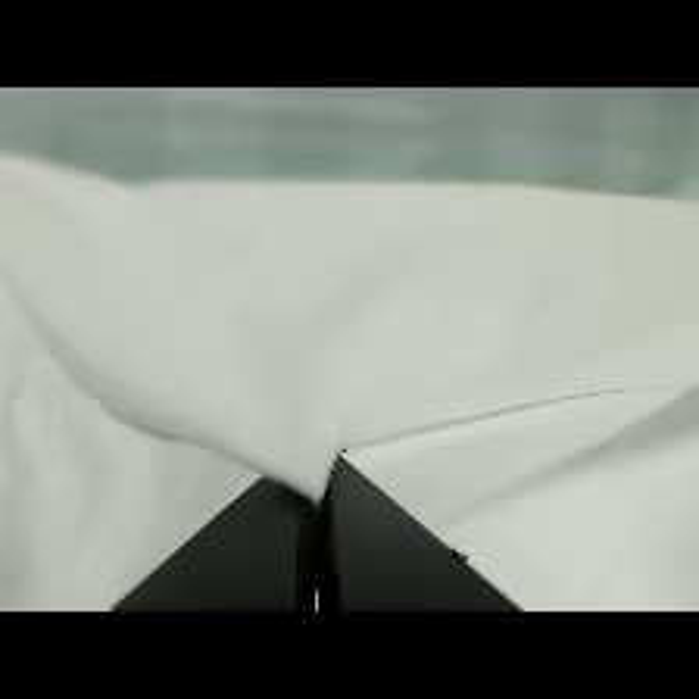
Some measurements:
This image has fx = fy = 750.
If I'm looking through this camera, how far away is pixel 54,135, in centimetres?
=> That's 24.3 centimetres.
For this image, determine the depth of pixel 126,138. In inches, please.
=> It's 10.0 inches away.
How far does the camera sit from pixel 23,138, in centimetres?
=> Maybe 23.8 centimetres.
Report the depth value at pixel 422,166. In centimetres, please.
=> It's about 32.7 centimetres away.
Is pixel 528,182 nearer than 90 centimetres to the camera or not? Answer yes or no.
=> Yes.
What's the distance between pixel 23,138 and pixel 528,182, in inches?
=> About 9.1 inches.
